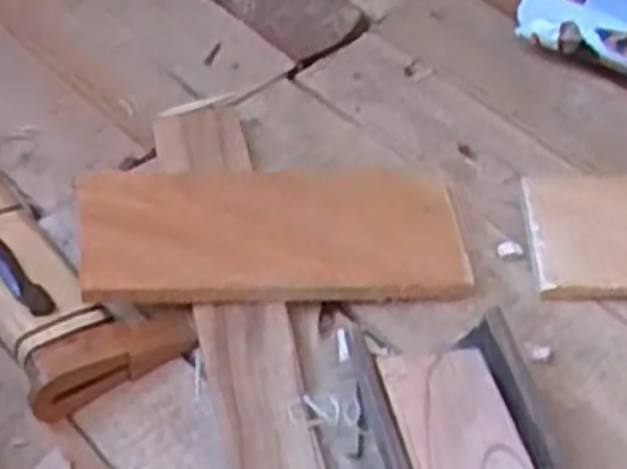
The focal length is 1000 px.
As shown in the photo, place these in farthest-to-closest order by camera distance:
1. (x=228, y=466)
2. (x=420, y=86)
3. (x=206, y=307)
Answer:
(x=420, y=86), (x=206, y=307), (x=228, y=466)

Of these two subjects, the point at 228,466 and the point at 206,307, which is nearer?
the point at 228,466

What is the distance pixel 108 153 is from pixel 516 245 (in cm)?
29.8

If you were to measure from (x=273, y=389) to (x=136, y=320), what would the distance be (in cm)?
9.8

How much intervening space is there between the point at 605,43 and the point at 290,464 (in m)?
0.409

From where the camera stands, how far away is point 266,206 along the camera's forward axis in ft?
2.107

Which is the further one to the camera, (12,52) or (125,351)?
(12,52)

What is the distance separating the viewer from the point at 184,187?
2.113ft

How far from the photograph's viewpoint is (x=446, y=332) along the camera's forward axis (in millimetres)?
628

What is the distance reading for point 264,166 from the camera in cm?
70.0

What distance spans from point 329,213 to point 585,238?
0.169m

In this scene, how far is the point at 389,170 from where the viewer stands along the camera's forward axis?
0.691 meters

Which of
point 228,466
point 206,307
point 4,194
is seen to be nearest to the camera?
point 228,466

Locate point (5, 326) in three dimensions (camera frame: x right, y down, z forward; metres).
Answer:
(-0.180, 0.053, 0.595)

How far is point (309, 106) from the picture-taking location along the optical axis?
74.2cm

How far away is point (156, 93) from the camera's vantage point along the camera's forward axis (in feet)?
2.535

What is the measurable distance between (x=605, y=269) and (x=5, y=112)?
43.8 cm

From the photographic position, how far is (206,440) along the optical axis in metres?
0.562

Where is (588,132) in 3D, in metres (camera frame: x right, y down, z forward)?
(0.206, -0.076, 0.735)

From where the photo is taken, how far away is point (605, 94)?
0.753 m

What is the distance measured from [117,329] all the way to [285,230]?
121 millimetres

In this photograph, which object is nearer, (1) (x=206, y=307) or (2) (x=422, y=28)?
(1) (x=206, y=307)

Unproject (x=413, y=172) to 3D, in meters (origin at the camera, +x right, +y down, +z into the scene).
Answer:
(0.070, -0.043, 0.689)
